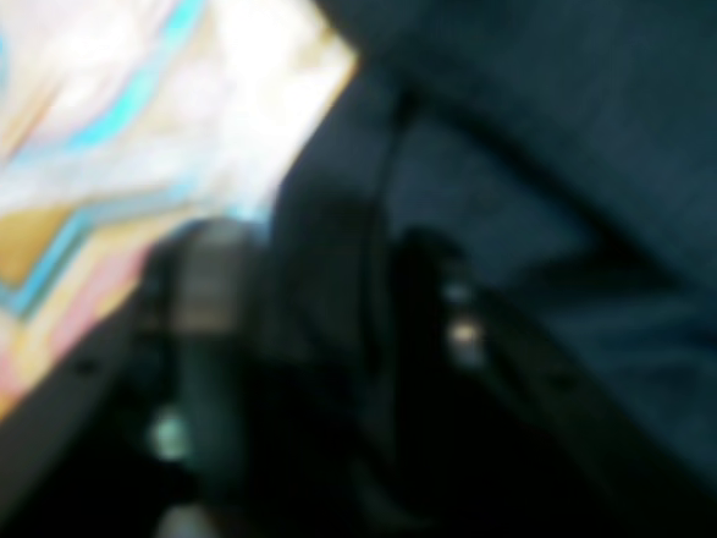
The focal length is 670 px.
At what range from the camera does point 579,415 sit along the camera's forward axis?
75mm

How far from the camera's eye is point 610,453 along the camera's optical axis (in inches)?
2.73

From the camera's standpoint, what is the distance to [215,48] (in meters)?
0.113

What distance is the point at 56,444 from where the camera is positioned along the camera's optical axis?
0.221ft

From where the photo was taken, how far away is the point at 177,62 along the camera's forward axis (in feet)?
0.364

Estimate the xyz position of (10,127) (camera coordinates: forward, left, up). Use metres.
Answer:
(0.103, 0.055, 0.022)

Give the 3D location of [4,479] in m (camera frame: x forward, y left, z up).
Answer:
(0.062, 0.035, -0.021)

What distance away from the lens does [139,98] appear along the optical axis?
4.29 inches

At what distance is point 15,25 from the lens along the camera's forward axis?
0.338 ft

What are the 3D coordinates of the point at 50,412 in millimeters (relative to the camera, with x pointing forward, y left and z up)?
(72, 35, -16)

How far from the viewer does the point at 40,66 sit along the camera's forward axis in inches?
4.10

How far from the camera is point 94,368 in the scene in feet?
0.267
